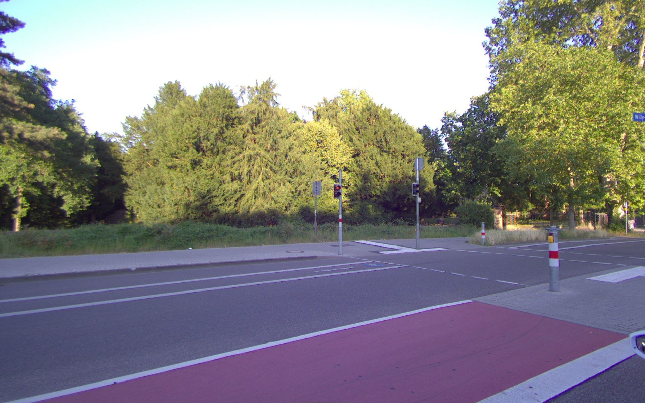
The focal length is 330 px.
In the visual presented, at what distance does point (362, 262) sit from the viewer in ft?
35.3

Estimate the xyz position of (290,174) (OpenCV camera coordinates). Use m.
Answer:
(-3.77, -3.12, 36.17)

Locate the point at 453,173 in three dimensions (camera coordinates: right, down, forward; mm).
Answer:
(19689, -4496, 50690)

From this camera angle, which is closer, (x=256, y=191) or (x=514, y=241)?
(x=514, y=241)

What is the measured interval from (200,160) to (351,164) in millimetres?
17851

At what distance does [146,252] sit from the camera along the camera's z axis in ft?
41.6

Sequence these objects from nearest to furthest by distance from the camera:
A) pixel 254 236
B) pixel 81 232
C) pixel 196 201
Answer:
pixel 81 232 < pixel 254 236 < pixel 196 201

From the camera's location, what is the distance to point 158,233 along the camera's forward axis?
1472 cm

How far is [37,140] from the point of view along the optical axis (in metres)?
29.1

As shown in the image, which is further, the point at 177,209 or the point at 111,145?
the point at 111,145

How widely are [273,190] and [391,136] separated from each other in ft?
51.9

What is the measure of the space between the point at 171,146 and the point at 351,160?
20.7 meters

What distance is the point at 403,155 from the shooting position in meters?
40.2

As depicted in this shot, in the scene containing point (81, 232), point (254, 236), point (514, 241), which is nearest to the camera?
point (81, 232)

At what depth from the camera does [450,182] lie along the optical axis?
160ft

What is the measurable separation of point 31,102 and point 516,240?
145ft

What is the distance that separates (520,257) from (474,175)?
3844cm

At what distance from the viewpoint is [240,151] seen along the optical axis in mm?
35693

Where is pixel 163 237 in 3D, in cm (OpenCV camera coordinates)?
(-732, 146, 1496)

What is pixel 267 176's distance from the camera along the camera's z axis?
3598cm

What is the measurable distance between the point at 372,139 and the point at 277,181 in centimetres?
1400

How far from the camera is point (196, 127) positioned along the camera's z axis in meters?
32.9
